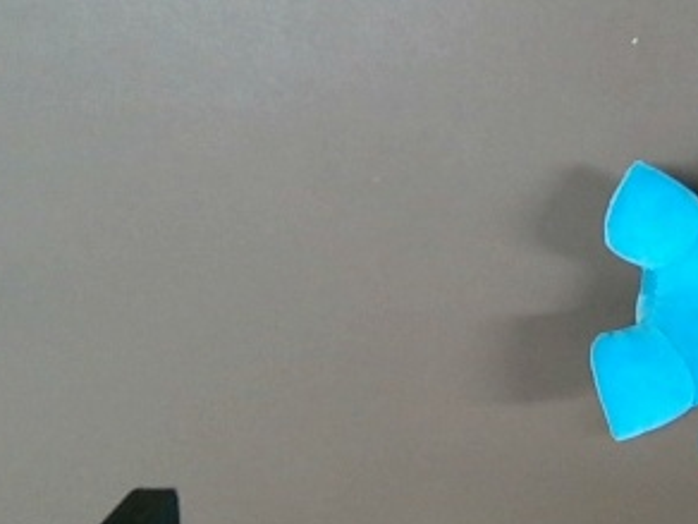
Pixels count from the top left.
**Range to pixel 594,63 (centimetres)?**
50.7 cm

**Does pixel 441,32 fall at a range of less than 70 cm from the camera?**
yes

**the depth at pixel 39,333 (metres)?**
0.615 m

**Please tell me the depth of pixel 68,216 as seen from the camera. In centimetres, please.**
59.4 cm

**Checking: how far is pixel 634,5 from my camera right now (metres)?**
0.495 m

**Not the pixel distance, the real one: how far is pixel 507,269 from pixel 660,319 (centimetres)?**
10.5 cm

